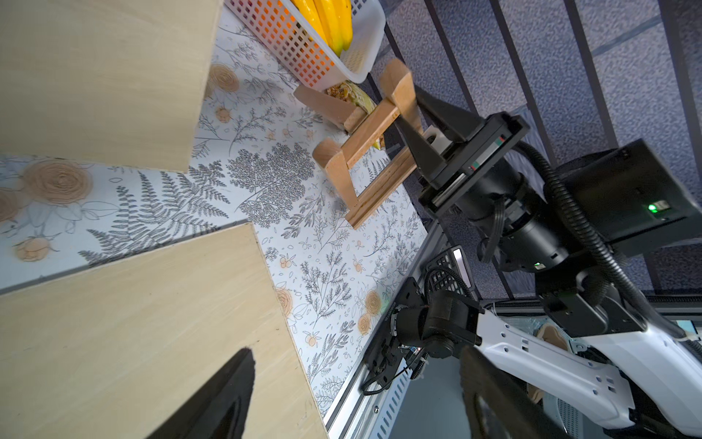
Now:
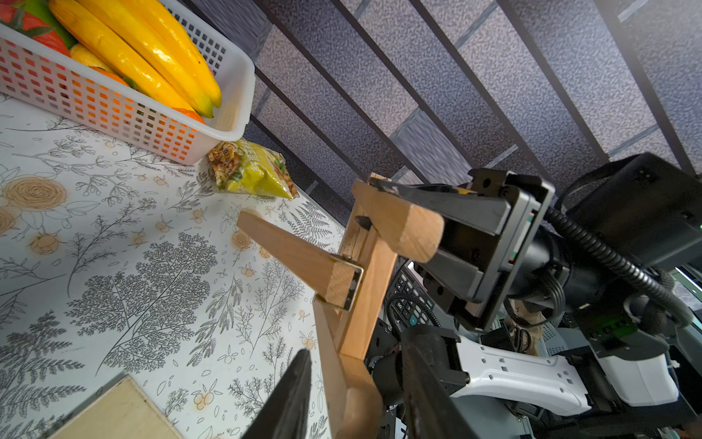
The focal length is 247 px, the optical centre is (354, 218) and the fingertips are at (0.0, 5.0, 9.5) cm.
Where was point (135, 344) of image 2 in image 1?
[256, 205]
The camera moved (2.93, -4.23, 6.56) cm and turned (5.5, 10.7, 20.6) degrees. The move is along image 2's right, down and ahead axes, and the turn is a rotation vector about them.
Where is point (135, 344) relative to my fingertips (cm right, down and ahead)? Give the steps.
Same point in image 1: (256, 205)
Lens distortion: small
Corrected for the turn = (256, 205) rotated by (-5.5, -10.7, -20.6) degrees = (204, 276)
Parallax in x = 204 - 135 = 69 px
Pixels from centre = 204 - 354 = -150 px
Depth = (focal length · move right - pixels from centre · move ahead) / parallax = (247 · 2.93 - (-150) · 6.56) / 69 = (723.71 - (-984)) / 69 = 1707.71 / 69 = 24.7 cm
Right of the camera ≈ -22.0 cm
Down from the camera ≈ 11.9 cm
From the fingertips = (right, down, depth) - fingertips = (-22.0, 11.9, 24.7) - (0.0, 5.0, 9.5) = (-22.0, 6.9, 15.2) cm
Between the fingers? no
